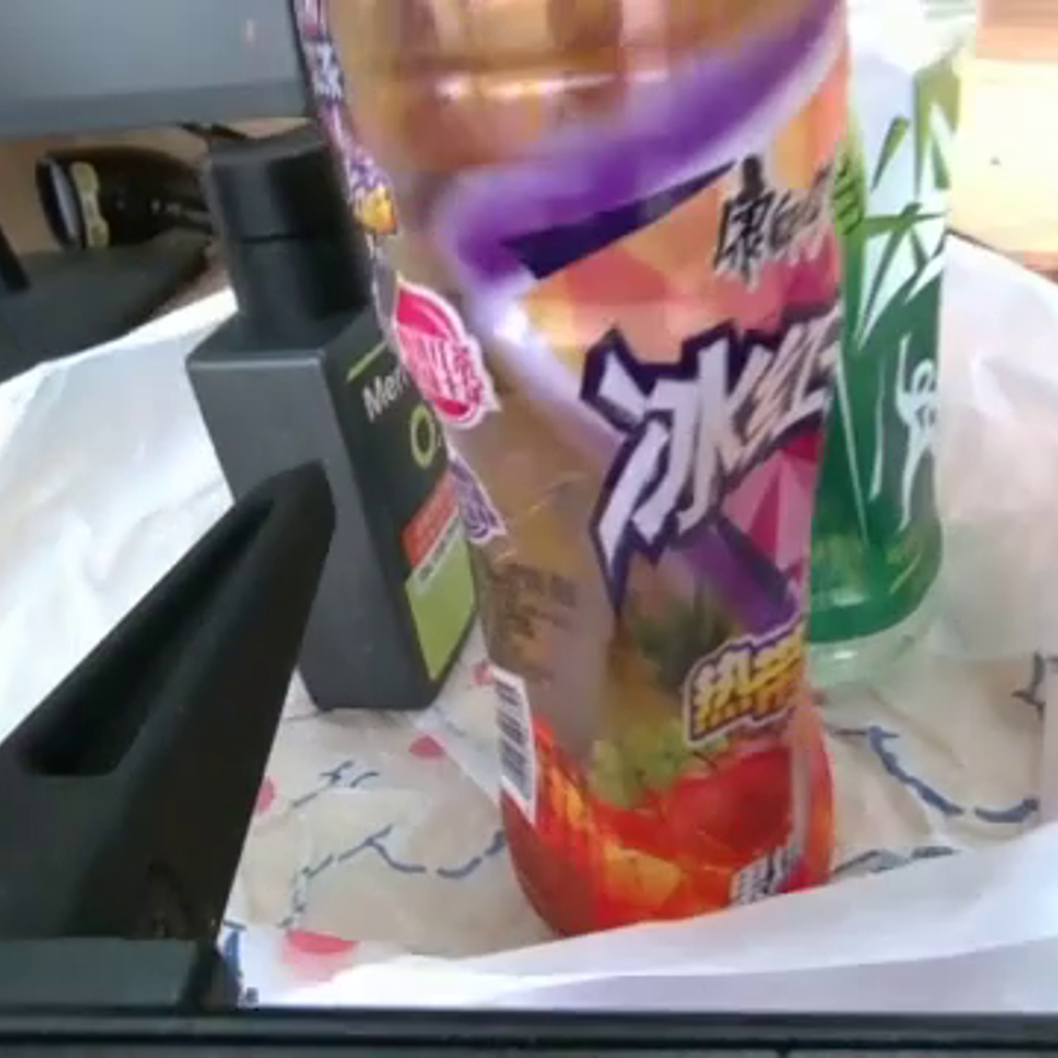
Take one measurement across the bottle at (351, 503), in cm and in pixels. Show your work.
Real size ≈ 12.9 cm
Endpoints: (216, 149), (428, 704)
Size in pixels = sqrt((428 - 216)^2 + (704 - 149)^2) = 594 px
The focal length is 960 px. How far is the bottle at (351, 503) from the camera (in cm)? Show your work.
Distance = focal length * real size / size in pixels = 960 * 12.9 / 594 = 20.8 cm
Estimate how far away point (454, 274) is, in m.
0.102
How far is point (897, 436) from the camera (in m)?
0.192
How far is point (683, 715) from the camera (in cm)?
14.0
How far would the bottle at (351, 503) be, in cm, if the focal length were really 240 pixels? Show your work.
Distance = focal length * real size / size in pixels = 240 * 12.9 / 594 = 5.2 cm
